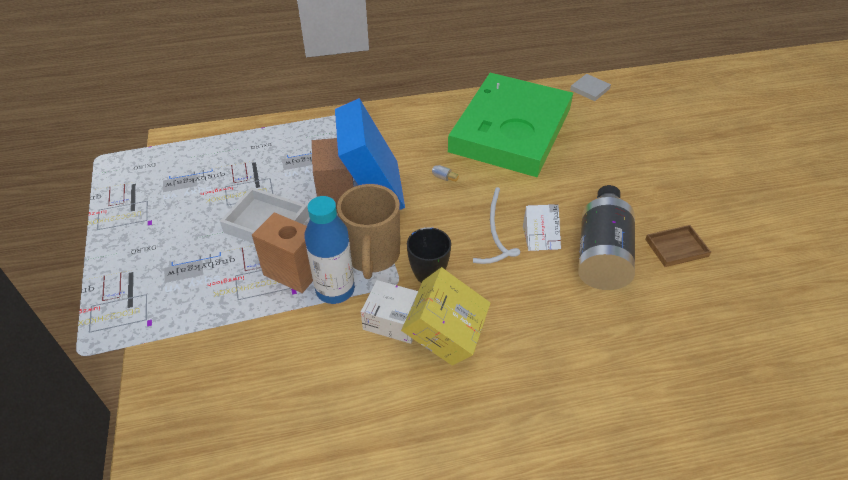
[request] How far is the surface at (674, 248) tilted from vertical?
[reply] 90 degrees.
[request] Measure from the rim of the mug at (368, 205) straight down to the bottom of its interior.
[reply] 7.9 cm.
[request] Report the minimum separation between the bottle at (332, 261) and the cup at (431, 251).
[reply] 6.7 cm.
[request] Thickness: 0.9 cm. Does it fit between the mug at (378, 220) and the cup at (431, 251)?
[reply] Yes.
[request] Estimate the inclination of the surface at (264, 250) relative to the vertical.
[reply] 0 degrees.
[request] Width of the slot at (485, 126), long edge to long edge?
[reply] 1.5 cm.
